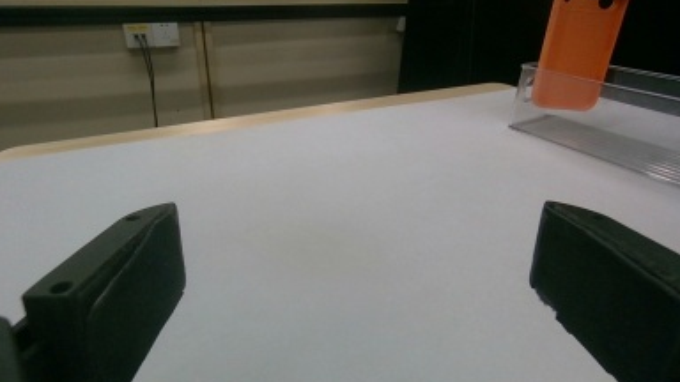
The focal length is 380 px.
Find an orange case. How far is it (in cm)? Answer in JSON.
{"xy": [588, 11], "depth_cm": 41.7}
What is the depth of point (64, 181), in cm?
31.5
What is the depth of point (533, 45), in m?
1.187
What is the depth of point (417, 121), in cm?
46.4
